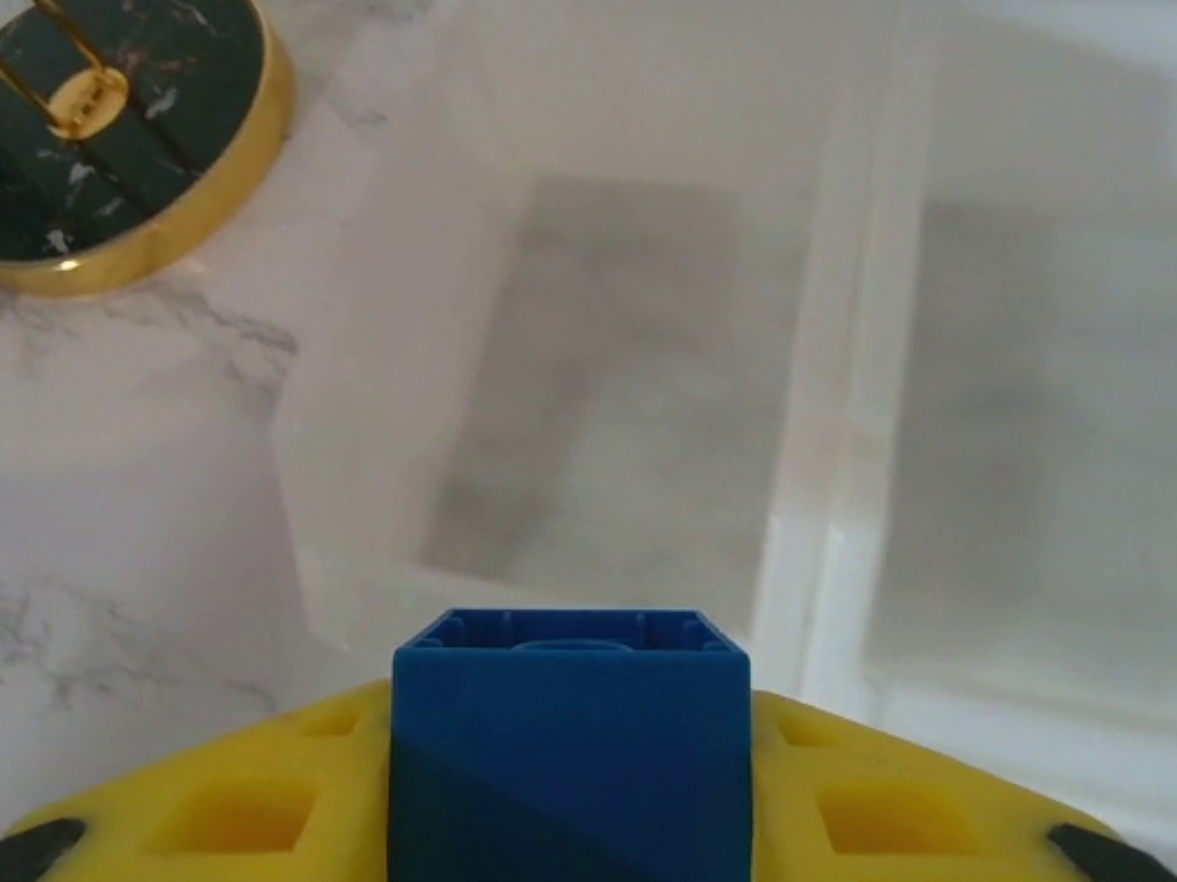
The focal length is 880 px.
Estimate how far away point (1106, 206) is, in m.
0.241
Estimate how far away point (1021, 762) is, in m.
0.208
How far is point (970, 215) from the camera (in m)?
0.267
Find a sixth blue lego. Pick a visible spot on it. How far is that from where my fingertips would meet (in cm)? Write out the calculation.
Where the fingertips would meet: pixel (570, 737), depth: about 9.3 cm
Sixth blue lego: pixel (570, 749), depth: about 7.1 cm
Forward = object depth - fingertip depth = 7.1 - 9.3 = -2.2 cm
Right of the fingertips: about 0.0 cm
Down from the fingertips: about -0.7 cm
Total distance = sqrt(forward^2 + right^2 + down^2) = sqrt((-2.2)^2 + 0.0^2 + (-0.7)^2) = 2.3 cm
